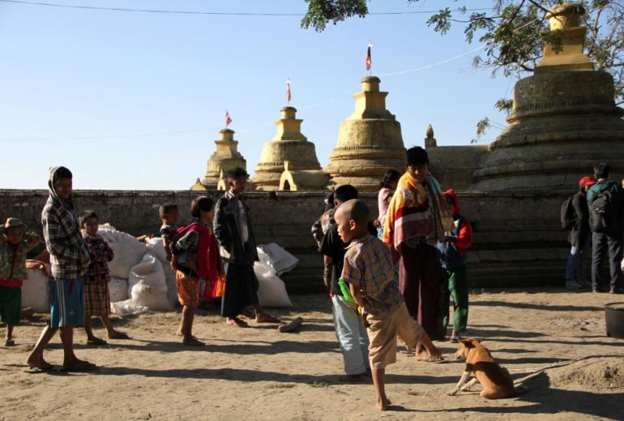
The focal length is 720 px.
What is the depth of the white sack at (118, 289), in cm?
779.1
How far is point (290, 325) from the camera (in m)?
6.62
